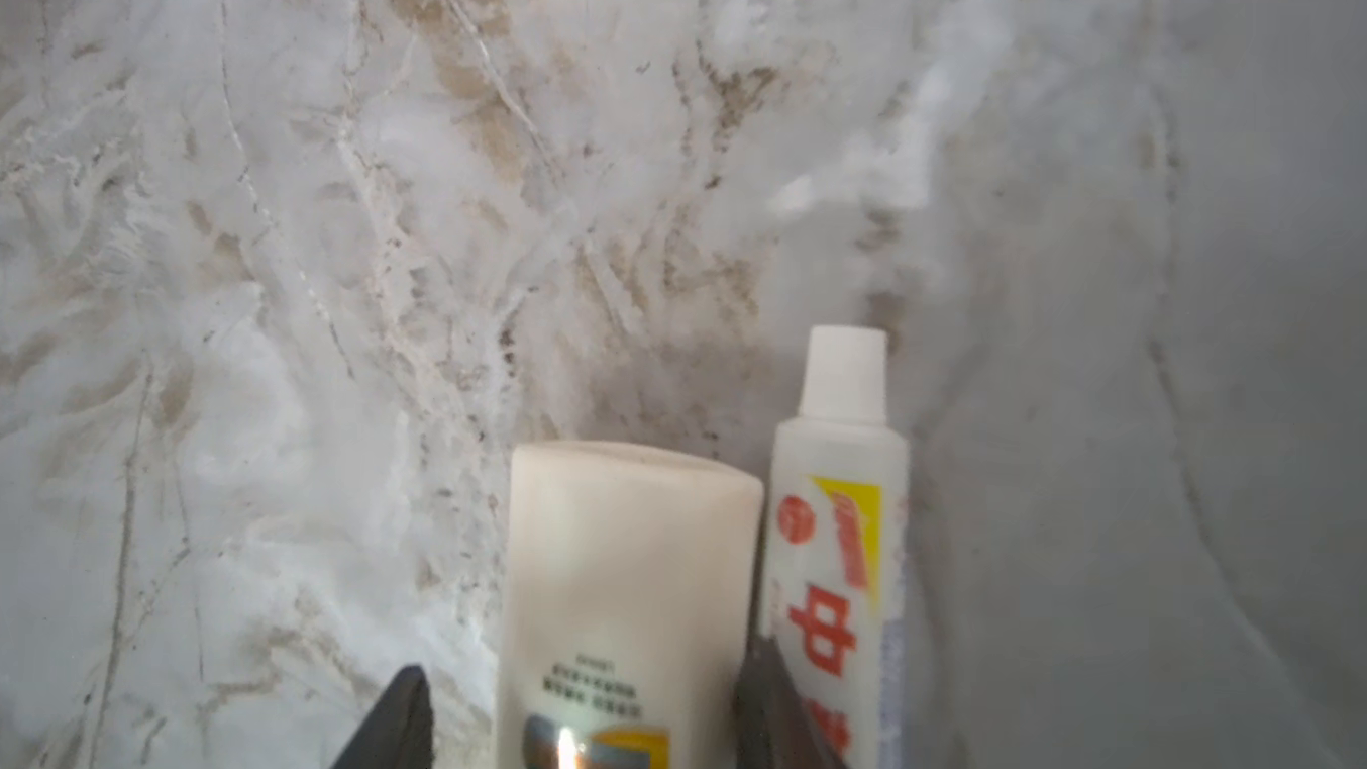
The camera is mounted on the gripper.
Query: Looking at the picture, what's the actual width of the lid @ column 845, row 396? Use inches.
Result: 0.5
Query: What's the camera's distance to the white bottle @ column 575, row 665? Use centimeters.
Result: 8.3
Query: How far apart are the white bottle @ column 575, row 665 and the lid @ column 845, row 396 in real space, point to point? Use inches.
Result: 2.2
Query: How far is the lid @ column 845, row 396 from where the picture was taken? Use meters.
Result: 0.106
